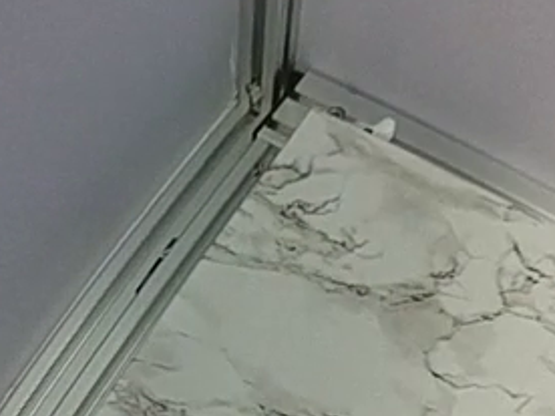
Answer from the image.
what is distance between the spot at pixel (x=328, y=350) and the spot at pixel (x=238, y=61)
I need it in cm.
20.3 centimetres

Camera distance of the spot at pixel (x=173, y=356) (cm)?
34.0 centimetres

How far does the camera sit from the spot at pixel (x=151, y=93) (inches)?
14.4 inches

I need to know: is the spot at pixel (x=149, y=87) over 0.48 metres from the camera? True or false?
false

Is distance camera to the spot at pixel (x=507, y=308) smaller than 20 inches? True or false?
true

